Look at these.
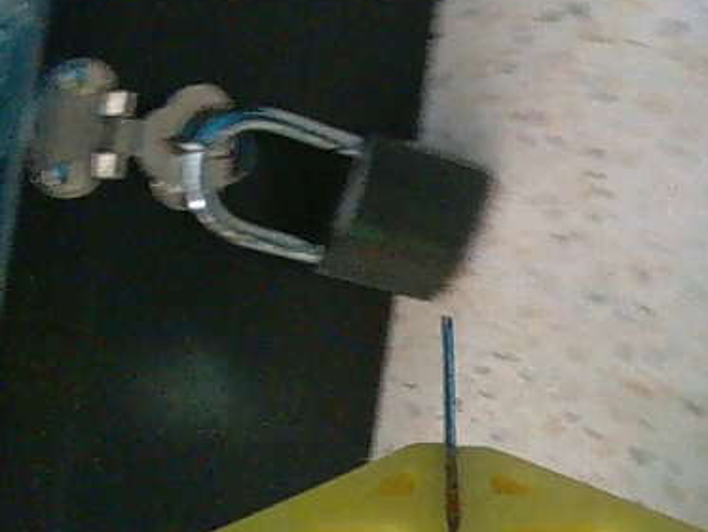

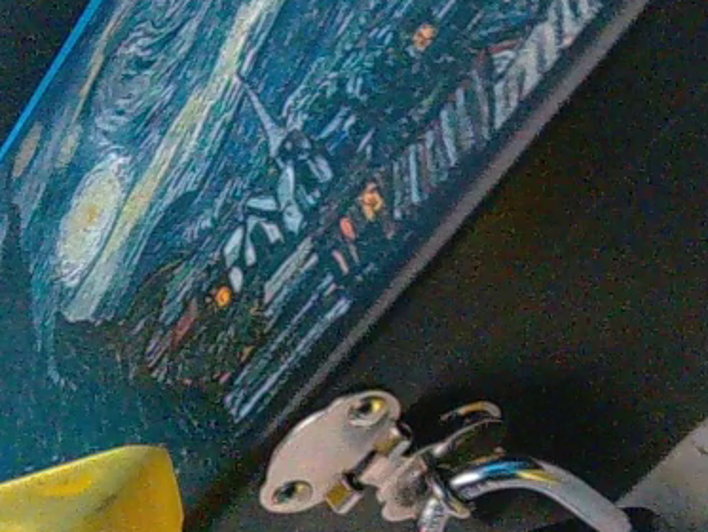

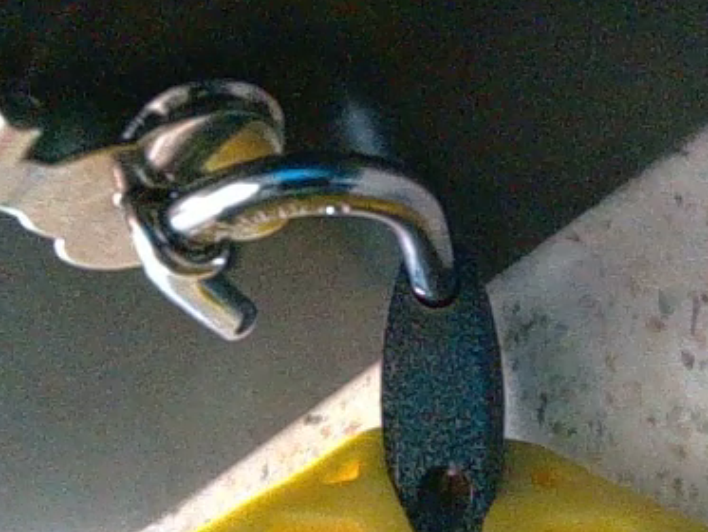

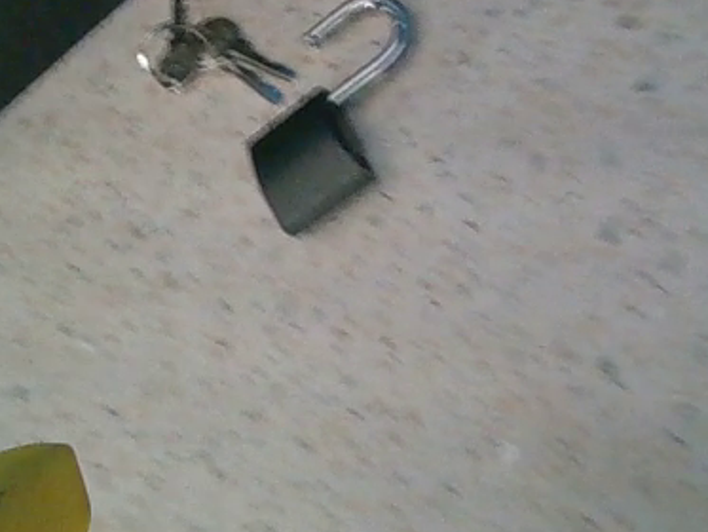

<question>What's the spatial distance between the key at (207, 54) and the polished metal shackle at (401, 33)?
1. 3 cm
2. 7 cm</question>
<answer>2</answer>
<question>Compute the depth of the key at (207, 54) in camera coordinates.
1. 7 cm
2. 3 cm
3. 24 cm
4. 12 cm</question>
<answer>3</answer>
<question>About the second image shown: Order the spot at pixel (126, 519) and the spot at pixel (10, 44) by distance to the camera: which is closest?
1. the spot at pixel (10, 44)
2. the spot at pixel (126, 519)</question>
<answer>2</answer>
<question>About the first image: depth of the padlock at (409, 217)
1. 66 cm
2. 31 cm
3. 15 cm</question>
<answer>3</answer>
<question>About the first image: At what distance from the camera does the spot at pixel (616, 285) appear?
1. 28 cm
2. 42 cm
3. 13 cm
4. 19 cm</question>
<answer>3</answer>
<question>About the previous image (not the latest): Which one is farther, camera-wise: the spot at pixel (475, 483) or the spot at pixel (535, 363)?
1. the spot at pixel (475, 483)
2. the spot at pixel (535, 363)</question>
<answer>2</answer>
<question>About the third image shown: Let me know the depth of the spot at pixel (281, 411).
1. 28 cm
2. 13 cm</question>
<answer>2</answer>
